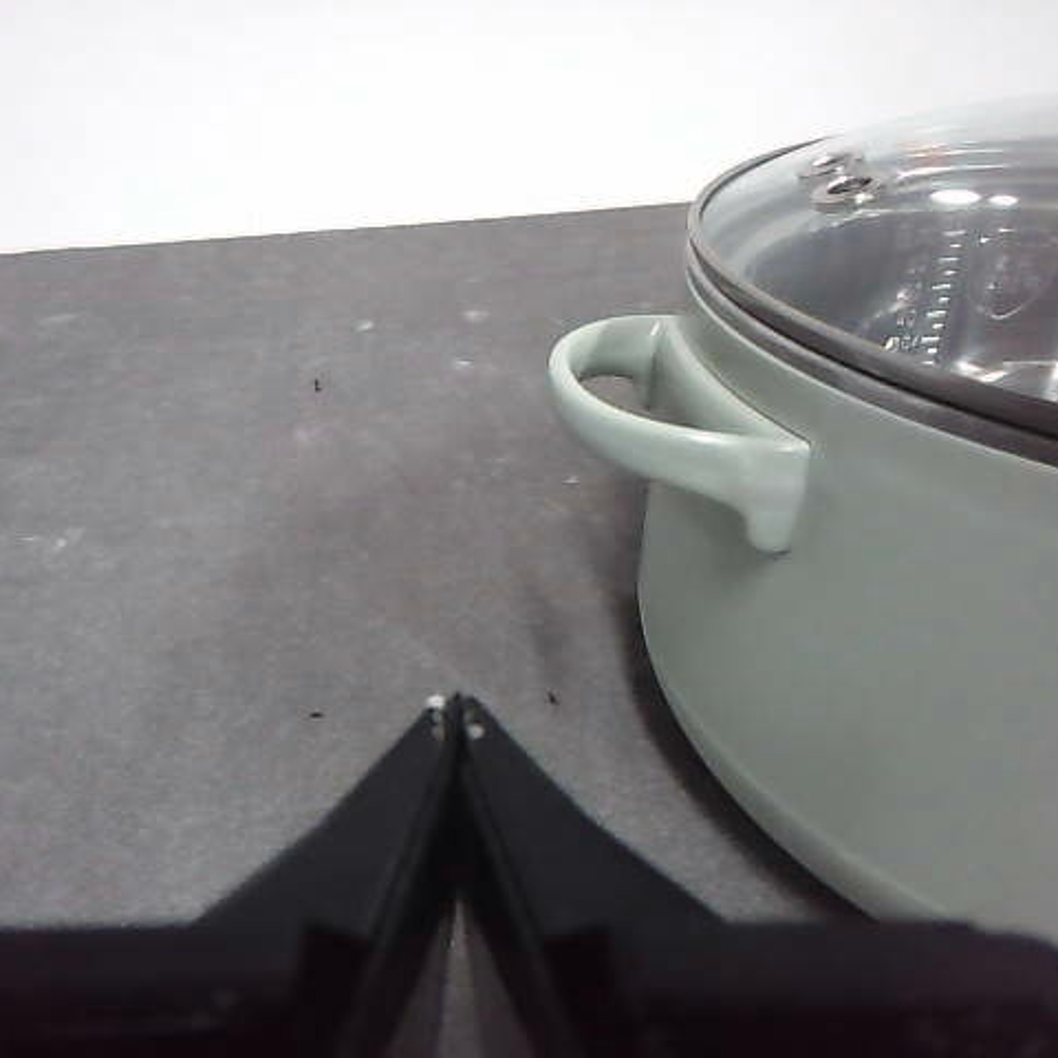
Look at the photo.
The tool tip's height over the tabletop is 4.8 inches.
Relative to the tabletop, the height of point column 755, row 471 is 4.5 inches.
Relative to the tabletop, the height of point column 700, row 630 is 2.2 inches.
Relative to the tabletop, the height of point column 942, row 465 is 5.0 inches.
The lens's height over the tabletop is 8.6 inches.
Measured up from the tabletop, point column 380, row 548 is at 0.0 inches.
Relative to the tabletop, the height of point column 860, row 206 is 5.0 inches.
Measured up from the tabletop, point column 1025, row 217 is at 4.6 inches.
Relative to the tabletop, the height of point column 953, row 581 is 4.2 inches.
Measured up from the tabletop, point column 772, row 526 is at 4.0 inches.
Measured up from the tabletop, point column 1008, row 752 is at 3.0 inches.
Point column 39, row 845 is 0.0 inches above the tabletop.
